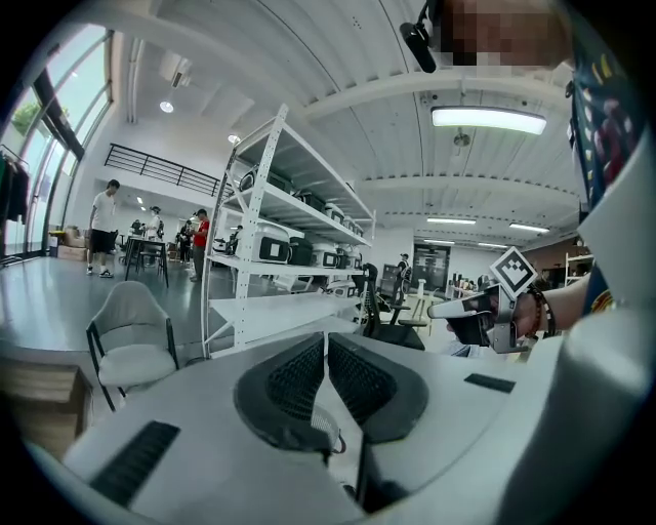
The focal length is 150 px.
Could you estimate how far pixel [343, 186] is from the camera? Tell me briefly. The estimated depth of pixel [343, 186] from the camera is 1.4 meters.
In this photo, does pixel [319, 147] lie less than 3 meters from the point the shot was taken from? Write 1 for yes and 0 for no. 1
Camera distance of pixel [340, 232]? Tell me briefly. The depth of pixel [340, 232] is 1.6 meters.
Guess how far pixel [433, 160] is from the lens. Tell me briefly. Pixel [433, 160] is at a depth of 2.0 meters.
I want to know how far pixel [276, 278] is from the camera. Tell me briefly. The estimated depth of pixel [276, 278] from the camera is 2.3 meters.
